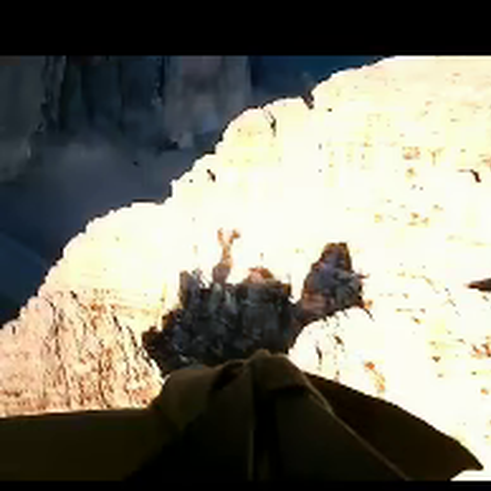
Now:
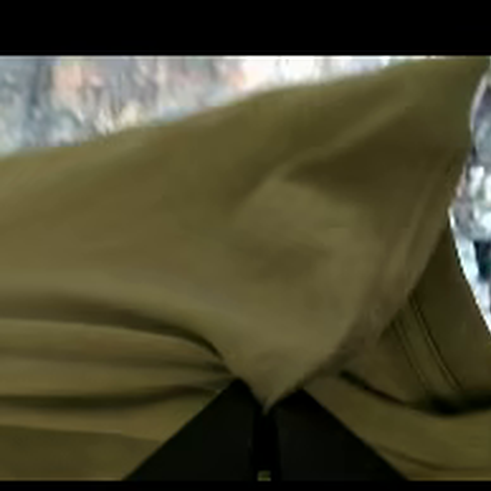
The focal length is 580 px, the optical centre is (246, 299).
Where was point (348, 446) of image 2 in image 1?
on the gripper
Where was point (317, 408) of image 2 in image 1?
on the gripper
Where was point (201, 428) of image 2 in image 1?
on the gripper
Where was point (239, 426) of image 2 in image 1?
on the gripper
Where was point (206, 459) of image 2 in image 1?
on the gripper
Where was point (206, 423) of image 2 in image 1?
on the gripper
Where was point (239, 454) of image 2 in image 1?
on the gripper
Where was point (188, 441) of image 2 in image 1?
on the gripper
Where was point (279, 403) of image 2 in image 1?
on the gripper
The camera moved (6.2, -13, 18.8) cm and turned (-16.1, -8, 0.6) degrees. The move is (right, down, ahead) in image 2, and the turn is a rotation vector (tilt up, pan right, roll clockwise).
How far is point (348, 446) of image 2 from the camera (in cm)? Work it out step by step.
In image 1: it moves with the camera, so can't triangulate
Depth by eye ≈ 11.5 cm
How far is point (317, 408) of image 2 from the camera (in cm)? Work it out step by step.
In image 1: it moves with the camera, so can't triangulate
Depth by eye ≈ 13.4 cm
